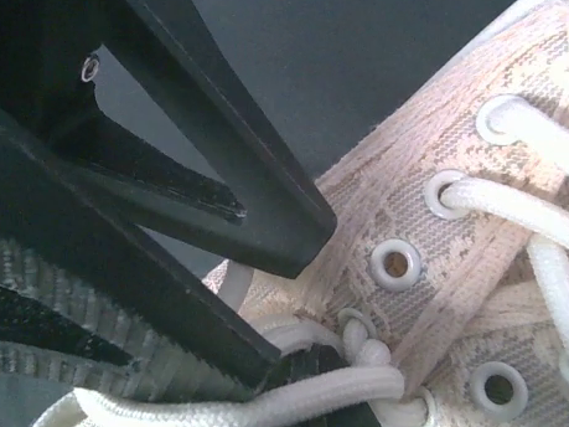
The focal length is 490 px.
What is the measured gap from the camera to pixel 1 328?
0.066m

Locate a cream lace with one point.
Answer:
(272, 405)

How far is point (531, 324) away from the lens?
0.075m

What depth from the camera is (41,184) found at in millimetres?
48

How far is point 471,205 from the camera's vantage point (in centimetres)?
7.8

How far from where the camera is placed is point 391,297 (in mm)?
85

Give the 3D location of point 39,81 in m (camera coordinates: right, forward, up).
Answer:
(-0.043, 0.085, 0.023)

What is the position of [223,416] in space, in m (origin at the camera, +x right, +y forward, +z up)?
(-0.008, 0.063, -0.026)

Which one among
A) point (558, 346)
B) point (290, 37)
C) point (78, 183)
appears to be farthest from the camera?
point (290, 37)

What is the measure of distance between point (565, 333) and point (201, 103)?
0.062m

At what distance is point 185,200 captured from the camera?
0.088 metres

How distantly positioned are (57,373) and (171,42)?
1.91 inches

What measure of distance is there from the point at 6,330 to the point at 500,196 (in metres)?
0.075

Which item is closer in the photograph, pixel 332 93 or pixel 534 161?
pixel 534 161

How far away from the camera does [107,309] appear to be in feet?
0.179

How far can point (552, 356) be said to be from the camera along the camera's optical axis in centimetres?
7.2

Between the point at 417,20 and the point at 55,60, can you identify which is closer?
the point at 55,60

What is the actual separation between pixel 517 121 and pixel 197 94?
0.050 metres
